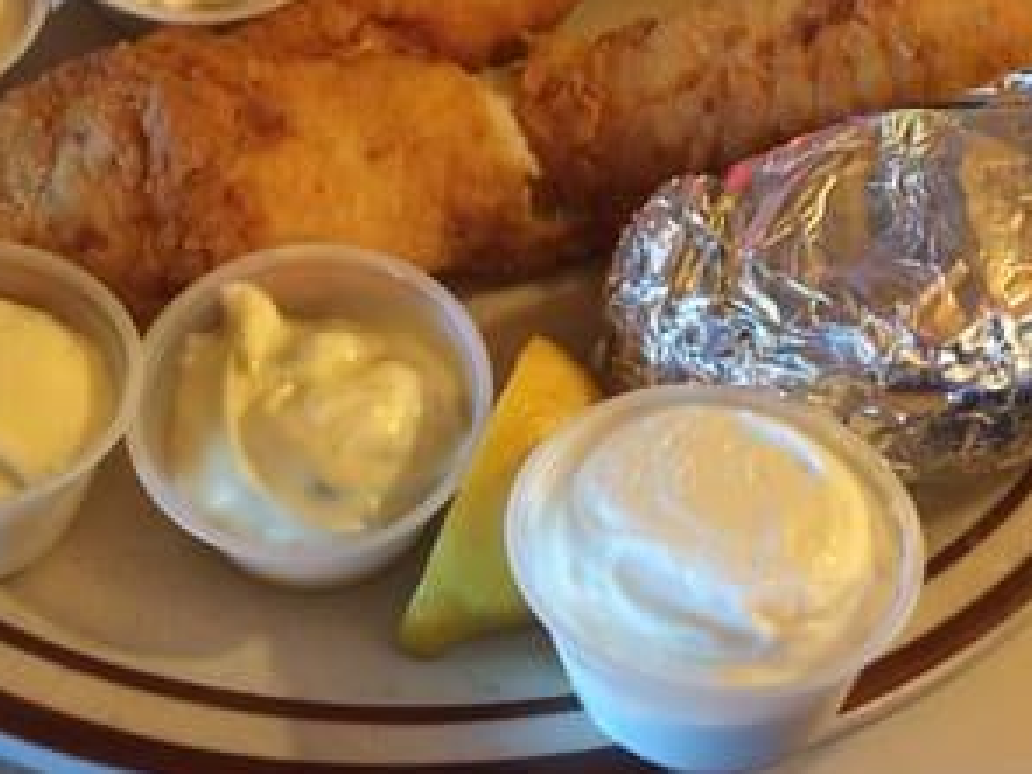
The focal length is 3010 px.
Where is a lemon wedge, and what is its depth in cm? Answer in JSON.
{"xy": [481, 499], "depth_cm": 49.3}
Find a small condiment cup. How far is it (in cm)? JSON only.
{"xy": [690, 691], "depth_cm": 45.7}
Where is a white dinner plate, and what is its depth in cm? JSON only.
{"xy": [330, 660], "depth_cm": 49.7}
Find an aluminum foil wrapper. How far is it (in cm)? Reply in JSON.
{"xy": [967, 257], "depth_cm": 50.1}
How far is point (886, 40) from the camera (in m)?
0.561
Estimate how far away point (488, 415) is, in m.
0.504
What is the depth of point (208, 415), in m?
0.506
